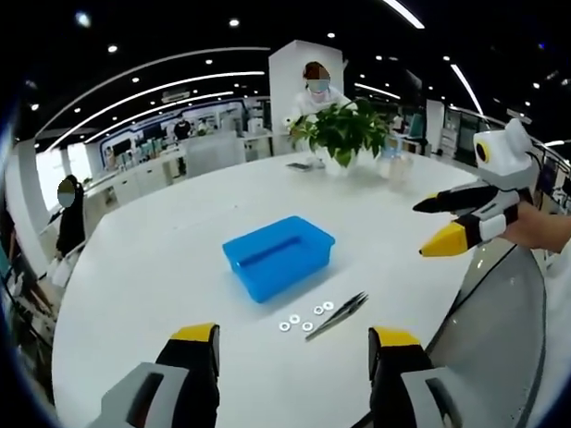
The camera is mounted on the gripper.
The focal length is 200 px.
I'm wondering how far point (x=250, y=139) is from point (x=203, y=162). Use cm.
136.9 centimetres
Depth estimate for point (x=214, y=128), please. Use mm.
4856 millimetres
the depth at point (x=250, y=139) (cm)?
273.3 centimetres
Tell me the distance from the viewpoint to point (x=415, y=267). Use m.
0.309 metres
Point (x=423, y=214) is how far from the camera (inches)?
18.9 inches
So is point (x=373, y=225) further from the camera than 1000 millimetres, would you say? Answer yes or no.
no
